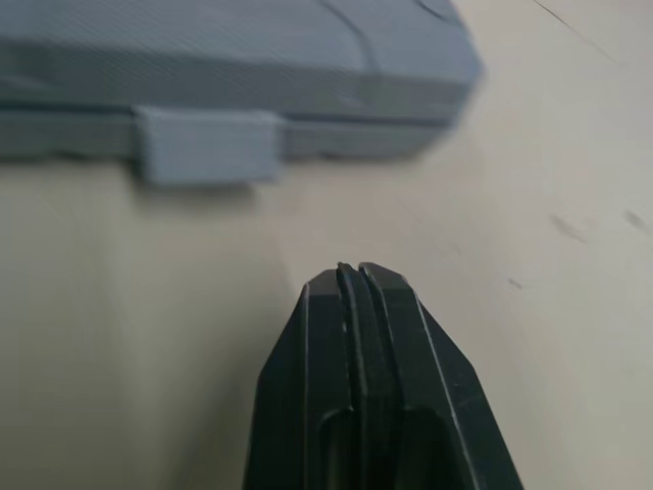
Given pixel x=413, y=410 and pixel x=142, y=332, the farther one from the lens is pixel x=142, y=332.
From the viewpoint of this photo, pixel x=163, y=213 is one hundred seventeen millimetres away.
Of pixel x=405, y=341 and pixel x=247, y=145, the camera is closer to pixel x=405, y=341.
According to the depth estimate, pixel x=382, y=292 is seventy-three millimetres from the camera.
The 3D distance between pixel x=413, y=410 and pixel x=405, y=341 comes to eleven millimetres.
